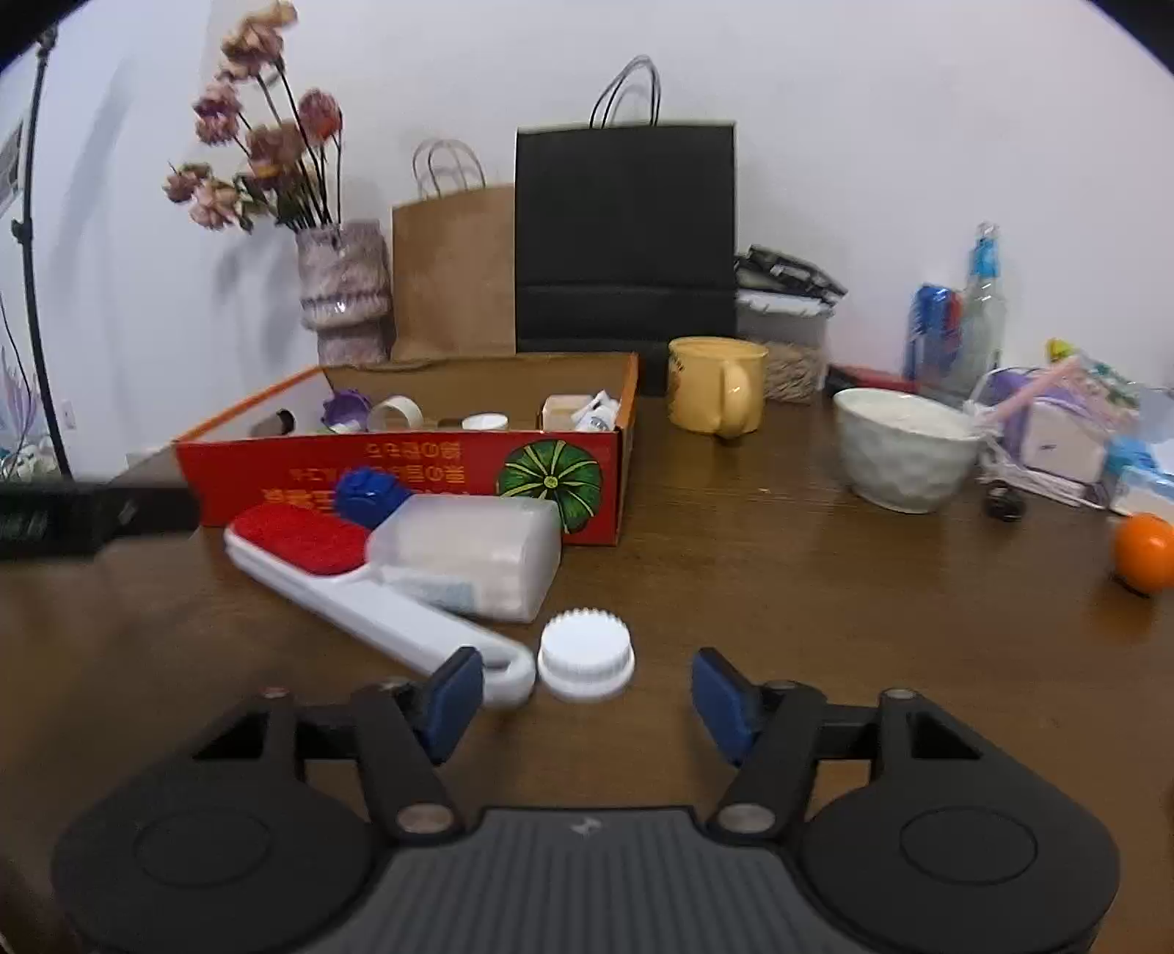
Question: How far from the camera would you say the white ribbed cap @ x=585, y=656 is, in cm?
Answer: It's 21.6 cm away.

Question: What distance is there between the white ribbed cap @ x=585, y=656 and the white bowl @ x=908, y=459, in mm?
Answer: My estimate is 258 mm.

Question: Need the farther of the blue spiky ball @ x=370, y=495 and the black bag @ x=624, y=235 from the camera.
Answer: The black bag is the more distant one.

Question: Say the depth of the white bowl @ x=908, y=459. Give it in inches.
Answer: Its depth is about 12.6 in.

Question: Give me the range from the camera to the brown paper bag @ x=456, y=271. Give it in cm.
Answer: Roughly 64.0 cm.

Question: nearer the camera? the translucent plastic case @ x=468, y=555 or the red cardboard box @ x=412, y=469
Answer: That's the translucent plastic case.

